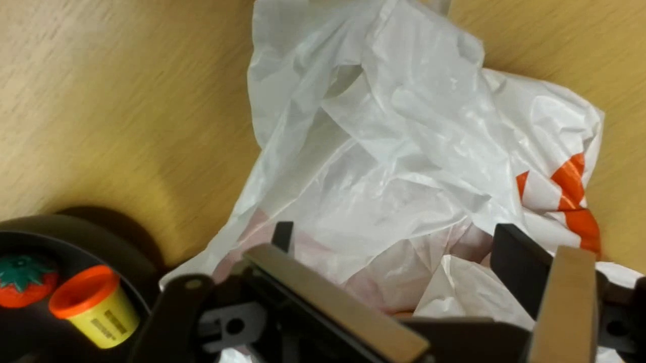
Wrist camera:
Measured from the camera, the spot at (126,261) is 26.0 cm away.
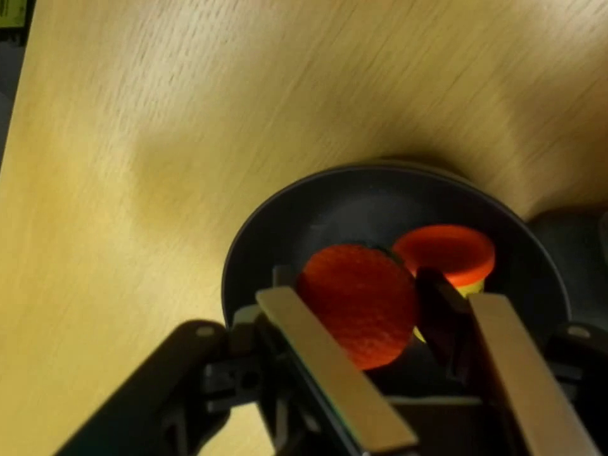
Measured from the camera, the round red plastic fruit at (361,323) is 14.8 cm away.
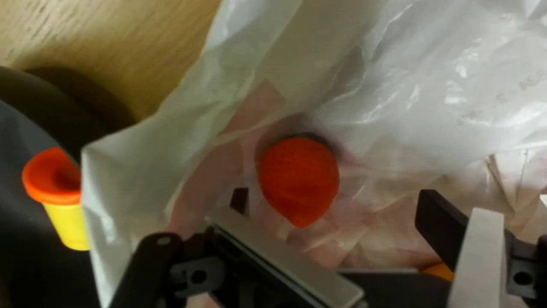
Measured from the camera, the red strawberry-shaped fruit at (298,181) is 16.3 cm away.
